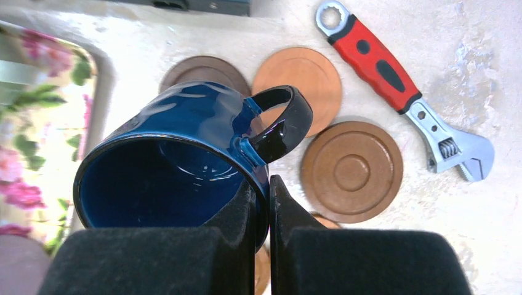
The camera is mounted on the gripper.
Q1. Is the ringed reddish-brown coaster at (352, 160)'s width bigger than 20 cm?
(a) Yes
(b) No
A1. b

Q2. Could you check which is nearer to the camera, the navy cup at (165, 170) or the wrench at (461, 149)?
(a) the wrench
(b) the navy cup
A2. b

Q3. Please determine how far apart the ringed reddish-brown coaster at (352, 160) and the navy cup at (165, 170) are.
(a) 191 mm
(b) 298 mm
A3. a

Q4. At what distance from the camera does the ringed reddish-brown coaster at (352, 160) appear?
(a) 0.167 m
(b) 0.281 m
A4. b

